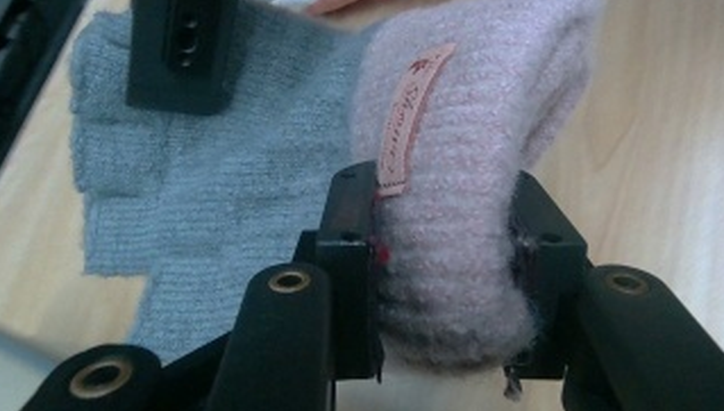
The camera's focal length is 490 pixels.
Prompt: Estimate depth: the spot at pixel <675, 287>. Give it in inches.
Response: 7.6 in

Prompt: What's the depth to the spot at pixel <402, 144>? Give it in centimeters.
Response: 9.6 cm

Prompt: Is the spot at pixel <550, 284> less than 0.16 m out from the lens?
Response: Yes

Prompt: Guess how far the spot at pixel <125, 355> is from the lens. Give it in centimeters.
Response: 6.3 cm

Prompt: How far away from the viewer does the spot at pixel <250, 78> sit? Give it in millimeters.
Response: 155 mm

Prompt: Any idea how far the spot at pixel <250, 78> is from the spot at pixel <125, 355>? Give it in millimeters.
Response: 109 mm

